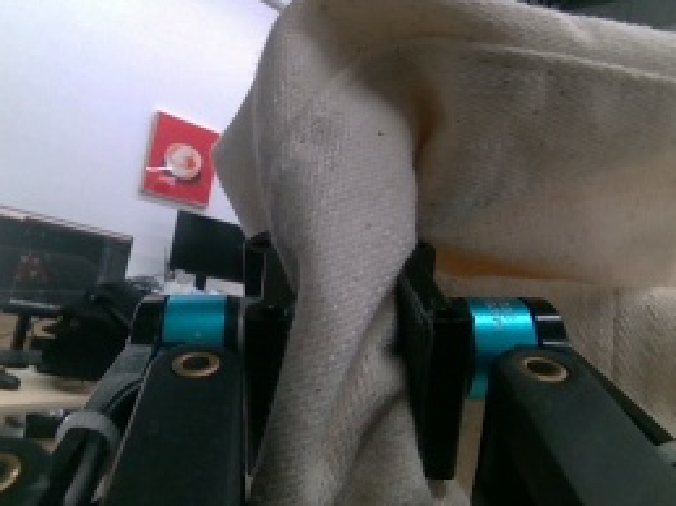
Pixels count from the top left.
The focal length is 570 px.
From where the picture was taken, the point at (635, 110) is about 0.103 metres away.
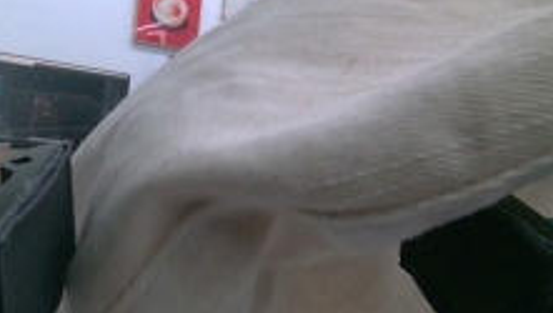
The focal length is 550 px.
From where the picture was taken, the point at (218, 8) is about 3.743 metres away.
